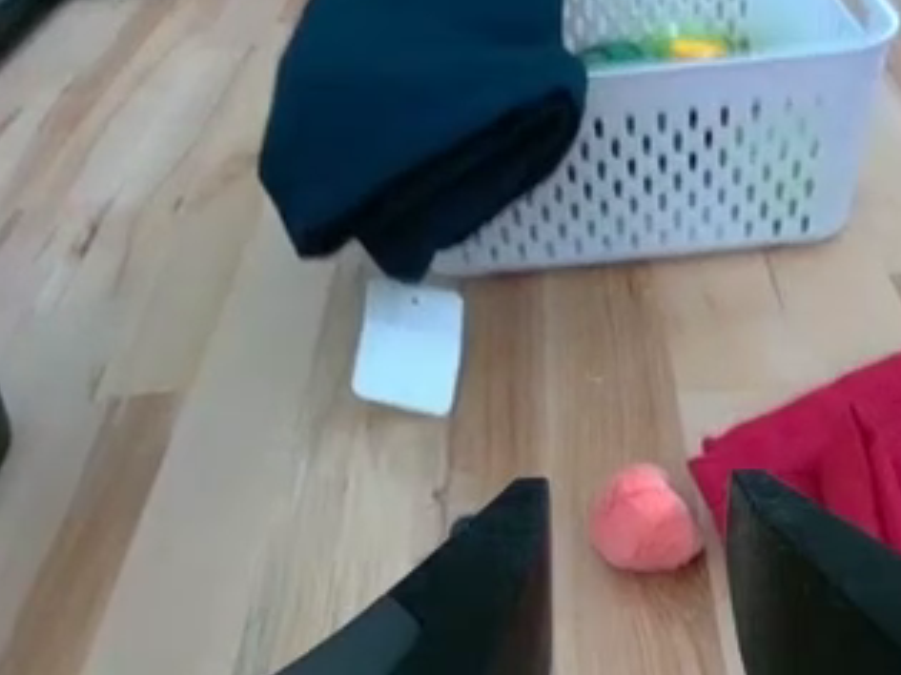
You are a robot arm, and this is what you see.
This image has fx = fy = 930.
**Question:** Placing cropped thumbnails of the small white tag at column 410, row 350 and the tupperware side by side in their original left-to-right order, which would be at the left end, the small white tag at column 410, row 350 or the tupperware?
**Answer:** the small white tag

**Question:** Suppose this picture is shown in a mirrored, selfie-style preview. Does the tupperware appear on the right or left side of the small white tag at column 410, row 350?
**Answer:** left

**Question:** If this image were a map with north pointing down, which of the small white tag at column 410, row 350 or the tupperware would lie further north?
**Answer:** the small white tag

